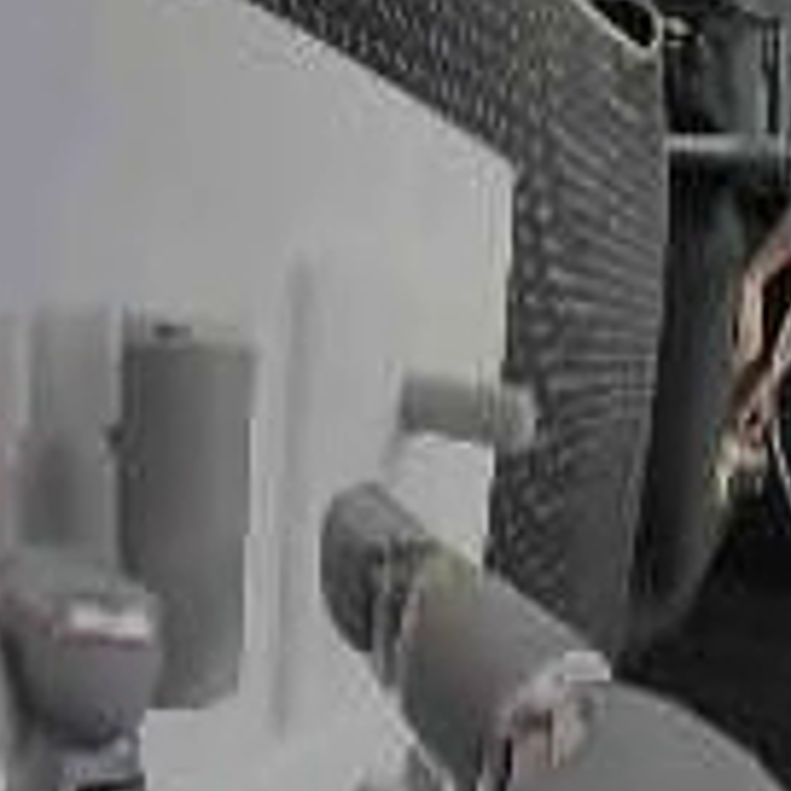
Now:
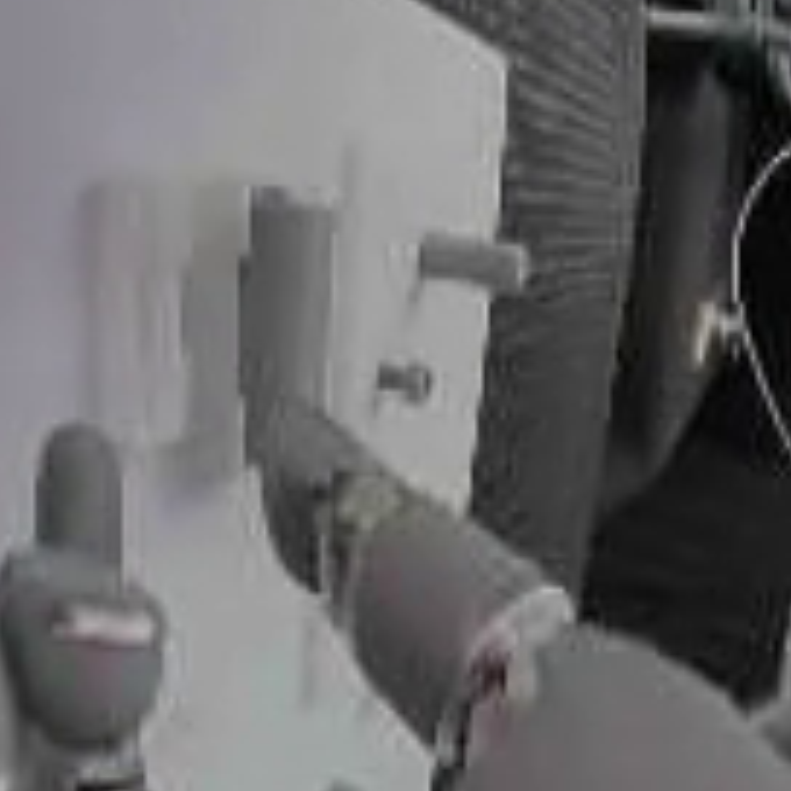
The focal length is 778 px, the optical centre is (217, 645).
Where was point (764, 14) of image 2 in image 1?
[786, 136]
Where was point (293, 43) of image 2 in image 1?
[218, 130]
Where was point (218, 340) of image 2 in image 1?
[102, 530]
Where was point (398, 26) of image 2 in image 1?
[371, 117]
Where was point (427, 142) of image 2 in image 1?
[412, 264]
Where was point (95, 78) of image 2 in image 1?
out of view
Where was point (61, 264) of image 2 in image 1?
out of view
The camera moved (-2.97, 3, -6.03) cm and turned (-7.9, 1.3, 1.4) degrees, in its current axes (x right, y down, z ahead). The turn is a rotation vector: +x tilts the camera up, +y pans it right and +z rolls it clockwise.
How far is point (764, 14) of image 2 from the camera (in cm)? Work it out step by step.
In image 1: (786, 136)
Lens distortion: too large to triangulate
Depth by eye ≈ 81.5 cm
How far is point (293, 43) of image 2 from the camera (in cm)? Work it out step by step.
In image 1: (218, 130)
Lens distortion: too large to triangulate
Depth by eye ≈ 21.4 cm
